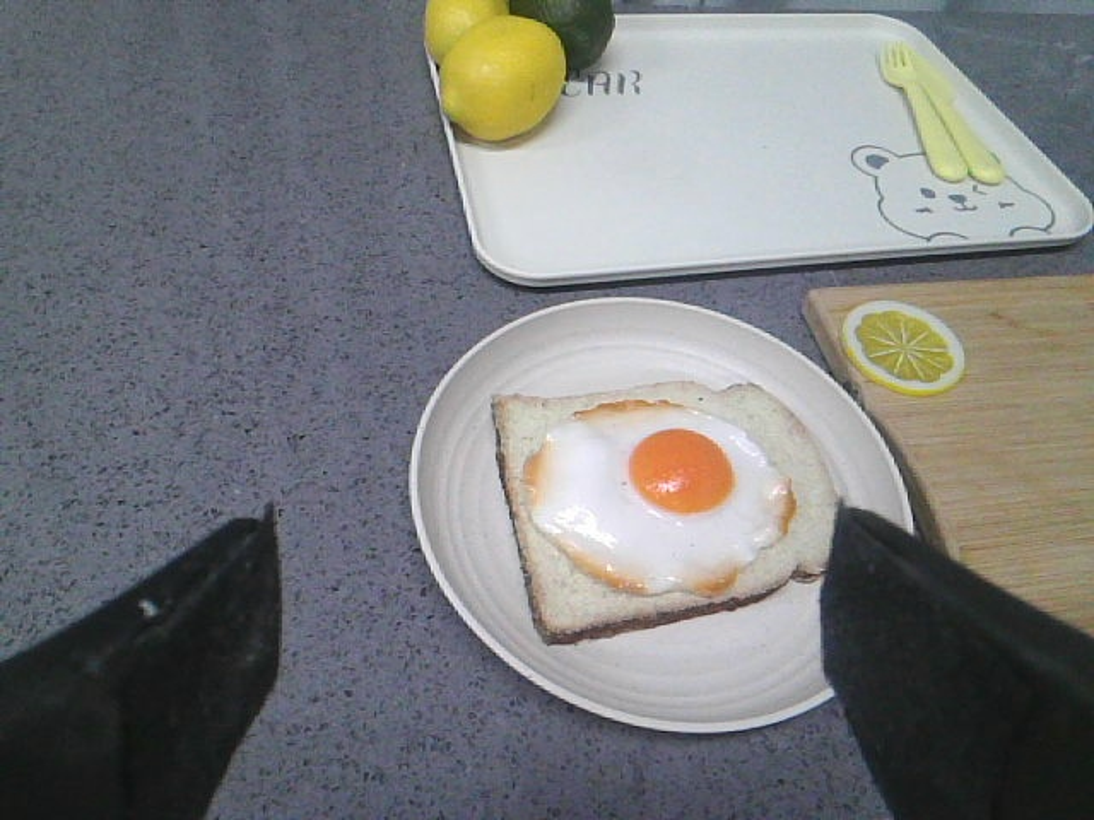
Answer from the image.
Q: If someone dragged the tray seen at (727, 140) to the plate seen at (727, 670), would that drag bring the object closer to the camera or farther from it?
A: Closer
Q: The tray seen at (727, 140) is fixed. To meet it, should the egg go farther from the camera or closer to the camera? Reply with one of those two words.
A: Farther
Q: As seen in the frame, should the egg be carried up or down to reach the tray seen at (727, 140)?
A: Up
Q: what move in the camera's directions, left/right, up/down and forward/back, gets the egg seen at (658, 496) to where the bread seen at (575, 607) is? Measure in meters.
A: Left by 0.033 m, down by 0.036 m, back by 0.024 m
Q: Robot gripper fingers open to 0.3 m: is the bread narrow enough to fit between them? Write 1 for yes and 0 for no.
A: 1
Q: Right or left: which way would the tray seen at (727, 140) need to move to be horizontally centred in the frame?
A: Left
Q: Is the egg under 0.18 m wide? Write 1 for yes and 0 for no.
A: 1
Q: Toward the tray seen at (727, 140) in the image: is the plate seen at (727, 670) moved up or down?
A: Up
